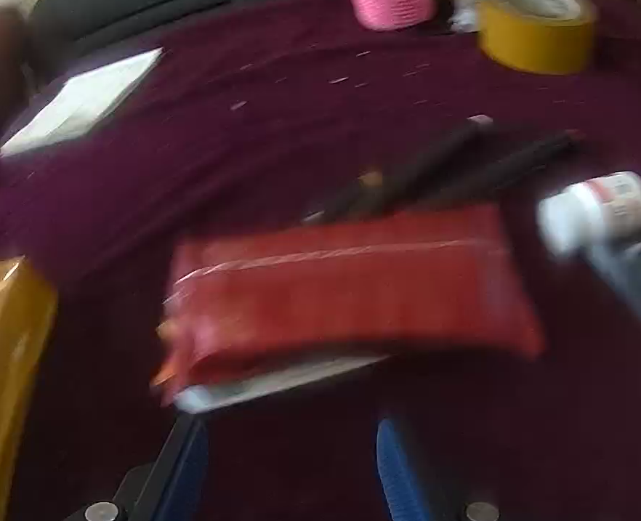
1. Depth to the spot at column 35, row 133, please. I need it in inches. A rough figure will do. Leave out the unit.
18
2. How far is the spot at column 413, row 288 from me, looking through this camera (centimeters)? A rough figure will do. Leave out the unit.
18
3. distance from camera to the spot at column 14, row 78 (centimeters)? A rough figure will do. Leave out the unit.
128
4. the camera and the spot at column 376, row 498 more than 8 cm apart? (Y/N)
Y
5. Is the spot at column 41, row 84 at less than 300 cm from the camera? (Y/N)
Y
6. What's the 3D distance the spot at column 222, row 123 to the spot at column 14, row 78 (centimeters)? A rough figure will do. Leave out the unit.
151
